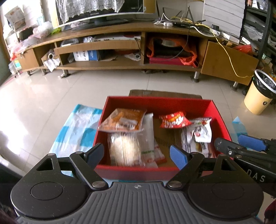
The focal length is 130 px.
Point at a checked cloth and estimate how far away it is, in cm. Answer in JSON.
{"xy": [77, 129], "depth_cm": 32.7}
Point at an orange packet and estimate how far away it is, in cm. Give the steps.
Position in the image: (123, 120)
Edges: (104, 120), (142, 120)
Apparent span = 142 - 104 = 38 px
True span ≈ 7.8 cm
Distance from the camera = focal length × true span / apparent span = 130 × 7.8 / 38 = 26.7 cm
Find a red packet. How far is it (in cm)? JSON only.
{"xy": [174, 119], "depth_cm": 30.2}
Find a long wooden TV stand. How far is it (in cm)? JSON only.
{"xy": [120, 32], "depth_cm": 71.5}
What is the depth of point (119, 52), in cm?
93.3
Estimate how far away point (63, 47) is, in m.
0.75
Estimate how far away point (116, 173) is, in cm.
20.4
